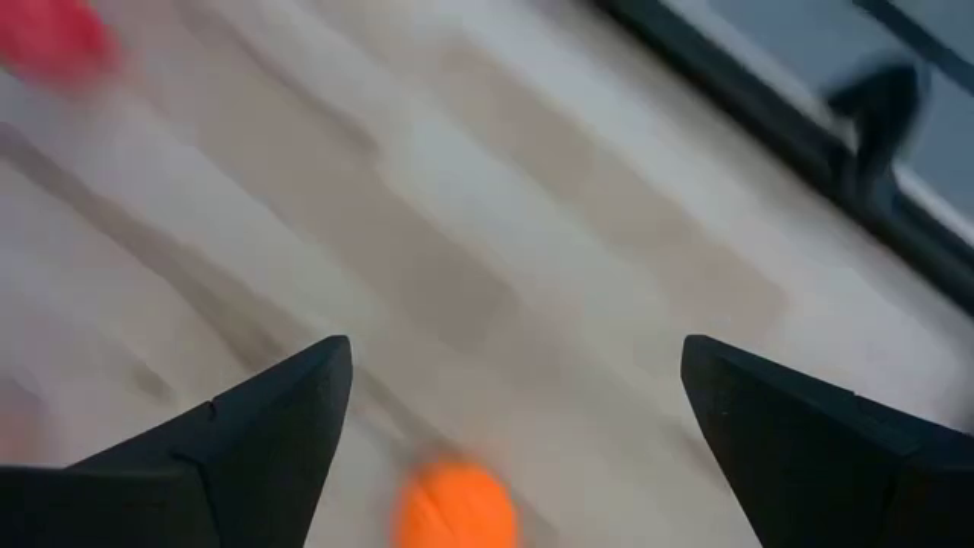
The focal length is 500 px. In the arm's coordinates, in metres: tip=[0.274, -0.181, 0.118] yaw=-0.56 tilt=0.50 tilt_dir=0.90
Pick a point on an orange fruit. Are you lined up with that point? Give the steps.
Orange fruit: pixel (458, 515)
Spot straight below the gripper: (492, 347)
Error right in the image ≈ -0.016 m
Error up in the image ≈ -0.065 m
Image right, in the arm's axes = (cos(yaw), sin(yaw)) = (cos(-0.56), sin(-0.56)) = (0.847, -0.531)
Image up, in the arm's axes = (-sin(yaw), cos(yaw)) = (0.531, 0.847)
Move = error right · image right + error up · image up = -0.016 · (0.847, -0.531) + (-0.065) · (0.531, 0.847) = (-0.048, -0.047) m
Goal = tip + move = (0.274, -0.181) + (-0.048, -0.047) = (0.226, -0.228) m
Length of the move = √((-0.048)² + (-0.047)²) = 0.067 m
Lined up (within 0.02 m)? 0.067 ≥ 0.02, so no
